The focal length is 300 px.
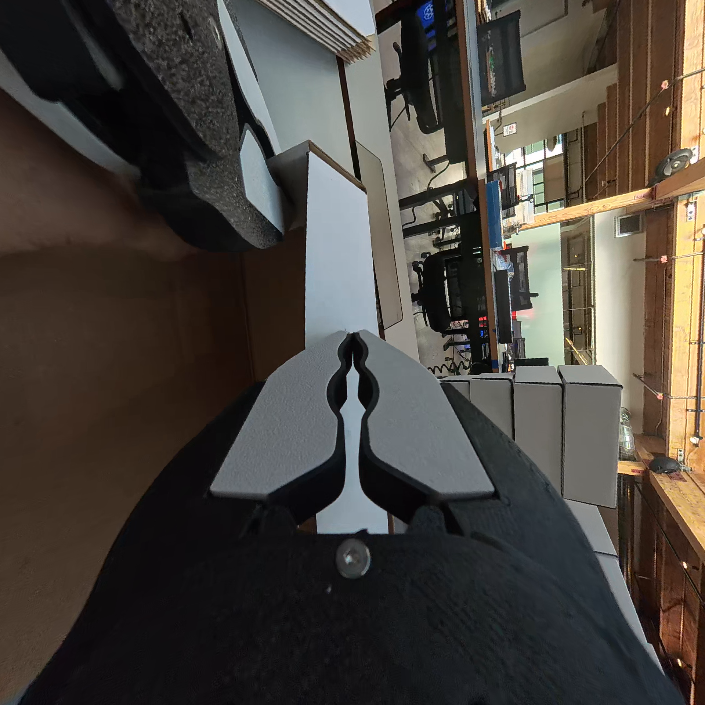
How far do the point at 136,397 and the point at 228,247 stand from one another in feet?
0.36

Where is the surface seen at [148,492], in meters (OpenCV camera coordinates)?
(-0.044, 0.030, 0.064)

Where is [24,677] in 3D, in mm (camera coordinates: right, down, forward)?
(-123, 121, 111)

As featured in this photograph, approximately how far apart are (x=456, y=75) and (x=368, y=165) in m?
1.60

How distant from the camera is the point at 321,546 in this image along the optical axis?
51 mm

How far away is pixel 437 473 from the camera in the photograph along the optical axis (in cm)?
6.8

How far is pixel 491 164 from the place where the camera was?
3.34 metres

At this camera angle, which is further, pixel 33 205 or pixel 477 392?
pixel 477 392

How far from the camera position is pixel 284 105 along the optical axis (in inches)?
10.46

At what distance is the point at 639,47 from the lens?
4.89m

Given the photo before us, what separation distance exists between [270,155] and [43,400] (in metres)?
0.14

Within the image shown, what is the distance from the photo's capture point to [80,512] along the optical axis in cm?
12.7

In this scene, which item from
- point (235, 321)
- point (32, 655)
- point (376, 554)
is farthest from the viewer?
point (235, 321)

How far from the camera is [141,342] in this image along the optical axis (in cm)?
15.2

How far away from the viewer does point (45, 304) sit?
12.1cm

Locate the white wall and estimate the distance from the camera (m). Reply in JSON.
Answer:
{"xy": [335, 244], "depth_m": 0.134}

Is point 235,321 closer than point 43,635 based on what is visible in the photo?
No

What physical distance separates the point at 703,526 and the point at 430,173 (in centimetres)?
605.6
